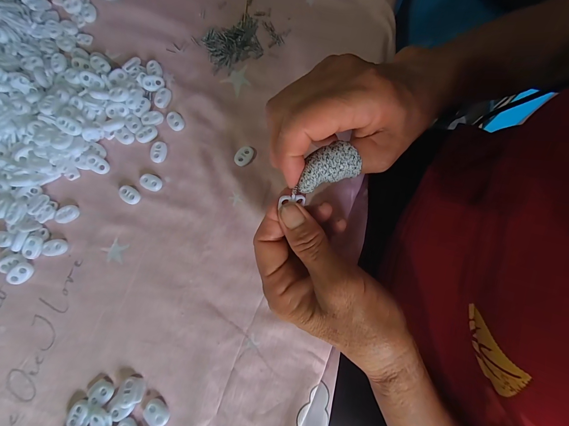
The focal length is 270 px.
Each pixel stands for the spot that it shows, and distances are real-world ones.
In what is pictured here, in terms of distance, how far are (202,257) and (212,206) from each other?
0.050 metres

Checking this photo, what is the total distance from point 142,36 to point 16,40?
0.412 feet

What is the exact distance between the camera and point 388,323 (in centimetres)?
15.4

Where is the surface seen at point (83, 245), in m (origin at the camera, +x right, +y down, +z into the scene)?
(-0.196, 0.032, 0.260)

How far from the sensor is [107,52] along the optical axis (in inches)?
11.85

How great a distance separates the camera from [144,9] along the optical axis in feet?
1.021

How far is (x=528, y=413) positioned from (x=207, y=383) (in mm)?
221

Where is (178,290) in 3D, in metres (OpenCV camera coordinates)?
(-0.100, 0.073, 0.251)

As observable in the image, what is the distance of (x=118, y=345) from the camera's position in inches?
9.49

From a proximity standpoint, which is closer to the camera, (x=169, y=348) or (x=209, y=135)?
(x=169, y=348)

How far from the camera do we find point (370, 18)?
0.303 m

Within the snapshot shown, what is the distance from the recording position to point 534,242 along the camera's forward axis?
15.9 cm

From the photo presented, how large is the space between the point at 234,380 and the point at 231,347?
1.09 inches

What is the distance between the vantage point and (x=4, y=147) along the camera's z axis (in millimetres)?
270

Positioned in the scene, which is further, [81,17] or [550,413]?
[81,17]

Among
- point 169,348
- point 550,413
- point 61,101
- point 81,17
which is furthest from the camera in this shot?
point 81,17

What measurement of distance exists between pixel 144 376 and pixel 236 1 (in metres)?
0.409

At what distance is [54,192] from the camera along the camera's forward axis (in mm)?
270

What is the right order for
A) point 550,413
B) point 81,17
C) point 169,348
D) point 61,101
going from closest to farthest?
point 550,413 < point 169,348 < point 61,101 < point 81,17

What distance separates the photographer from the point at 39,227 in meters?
0.260

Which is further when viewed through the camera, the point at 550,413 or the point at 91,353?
the point at 91,353

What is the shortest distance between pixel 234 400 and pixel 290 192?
0.634ft

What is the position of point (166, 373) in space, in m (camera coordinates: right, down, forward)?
(-0.105, 0.142, 0.235)
